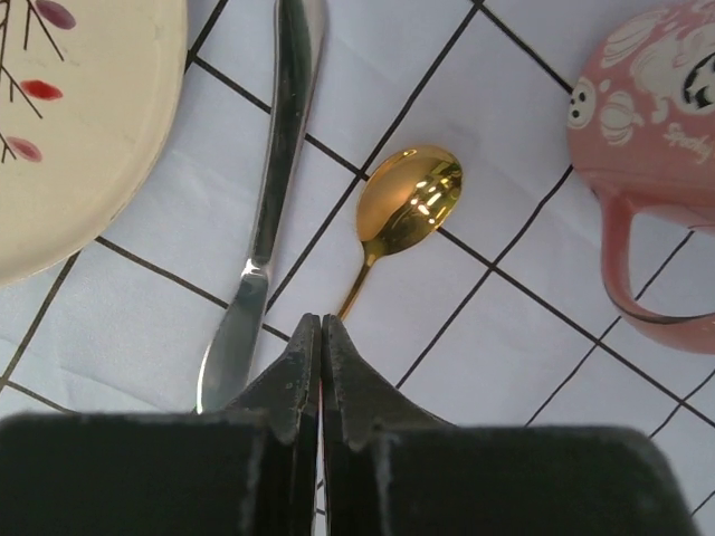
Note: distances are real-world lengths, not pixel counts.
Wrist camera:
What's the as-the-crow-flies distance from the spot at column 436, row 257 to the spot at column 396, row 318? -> It's about 0.036 m.
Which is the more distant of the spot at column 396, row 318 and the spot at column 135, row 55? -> the spot at column 396, row 318
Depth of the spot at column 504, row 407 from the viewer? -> Roughly 0.272 m.
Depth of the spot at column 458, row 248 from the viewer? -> Approximately 0.233 m.
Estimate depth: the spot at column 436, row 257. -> Somewhere near 0.232 m.
